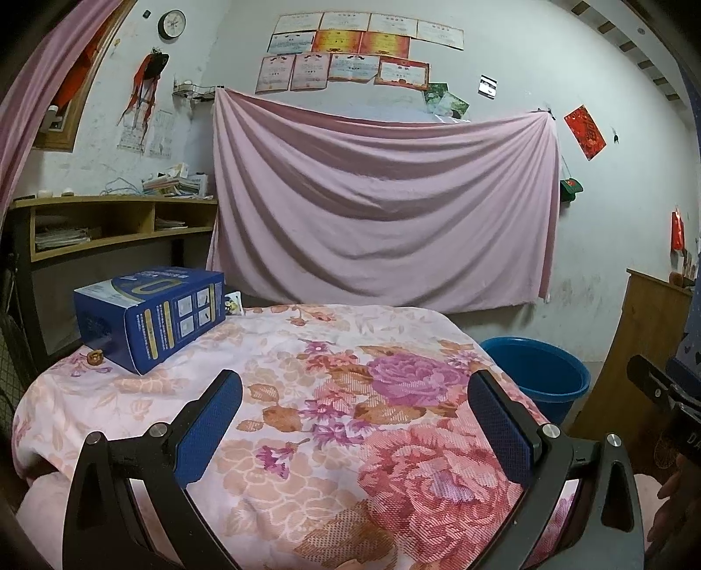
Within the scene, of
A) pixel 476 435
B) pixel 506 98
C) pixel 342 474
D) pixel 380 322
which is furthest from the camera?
pixel 506 98

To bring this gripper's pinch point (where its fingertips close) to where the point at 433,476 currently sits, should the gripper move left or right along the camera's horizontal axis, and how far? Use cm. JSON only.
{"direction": "right", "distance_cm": 5.3}

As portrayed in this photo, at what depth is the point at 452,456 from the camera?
0.158 meters

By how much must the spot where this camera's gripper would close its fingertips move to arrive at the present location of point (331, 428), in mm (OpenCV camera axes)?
(-15, 68, 60)

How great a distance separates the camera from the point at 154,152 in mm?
940

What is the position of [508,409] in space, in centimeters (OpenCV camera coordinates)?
(5.3, 3.8, 7.4)

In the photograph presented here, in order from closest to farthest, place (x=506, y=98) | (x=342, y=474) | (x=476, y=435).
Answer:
(x=342, y=474) < (x=476, y=435) < (x=506, y=98)

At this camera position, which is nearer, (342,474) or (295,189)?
(342,474)

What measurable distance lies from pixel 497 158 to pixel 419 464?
141.1cm

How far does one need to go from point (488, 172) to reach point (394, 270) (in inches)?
27.56

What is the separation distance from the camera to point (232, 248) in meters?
1.186

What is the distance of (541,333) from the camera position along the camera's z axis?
1332mm

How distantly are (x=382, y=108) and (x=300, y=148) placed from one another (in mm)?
459

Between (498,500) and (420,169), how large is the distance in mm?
1270

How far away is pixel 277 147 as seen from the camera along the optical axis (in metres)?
1.117

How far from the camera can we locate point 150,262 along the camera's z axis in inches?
44.37

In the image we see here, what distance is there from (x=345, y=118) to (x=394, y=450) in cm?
130.6

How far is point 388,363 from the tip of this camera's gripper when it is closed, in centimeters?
18.7

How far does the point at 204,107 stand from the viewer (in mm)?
1113

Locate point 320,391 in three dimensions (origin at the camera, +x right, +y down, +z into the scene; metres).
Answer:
(-0.029, 0.089, 0.239)

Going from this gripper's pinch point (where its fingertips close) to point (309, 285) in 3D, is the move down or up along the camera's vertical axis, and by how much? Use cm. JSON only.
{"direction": "up", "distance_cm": 8.0}

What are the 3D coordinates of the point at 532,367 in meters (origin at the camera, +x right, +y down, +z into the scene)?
(0.435, 0.173, 0.522)

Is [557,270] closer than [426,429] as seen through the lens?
No

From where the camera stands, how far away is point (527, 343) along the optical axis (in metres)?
0.540

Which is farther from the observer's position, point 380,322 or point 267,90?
point 267,90

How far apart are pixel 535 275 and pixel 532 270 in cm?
3.0

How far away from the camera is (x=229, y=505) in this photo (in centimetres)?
10.7
